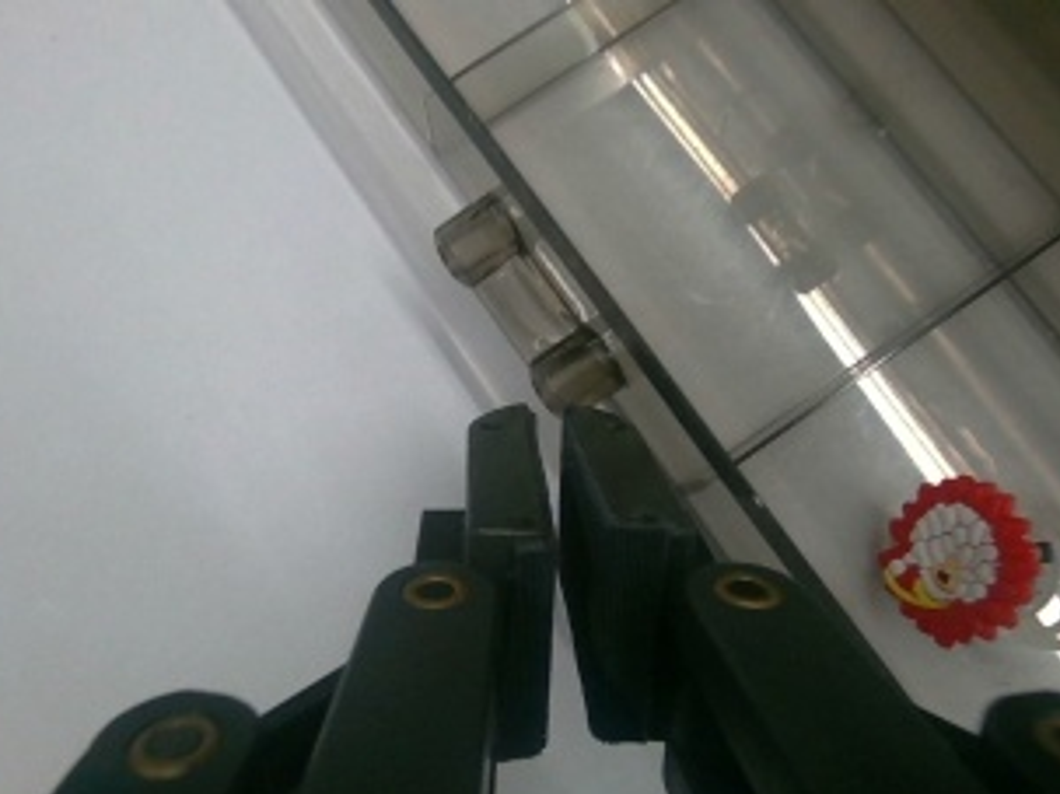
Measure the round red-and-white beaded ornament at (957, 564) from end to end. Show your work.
True span ~ 2.2 cm
Edge pixels: (906, 616), (1015, 507)
Span in the image = sqrt((1015 - 906)**2 + (616 - 507)**2) = 154 px
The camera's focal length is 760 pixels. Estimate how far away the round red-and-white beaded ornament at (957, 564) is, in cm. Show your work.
Depth = focal length * true span / span in the image = 760 * 2.2 / 154 = 10.9 cm
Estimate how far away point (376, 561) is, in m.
0.12
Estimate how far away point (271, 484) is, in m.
0.13
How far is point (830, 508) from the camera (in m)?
0.12
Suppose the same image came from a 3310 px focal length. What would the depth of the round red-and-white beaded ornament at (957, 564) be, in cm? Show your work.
Depth = focal length * true span / span in the image = 3310 * 2.2 / 154 = 47.3 cm
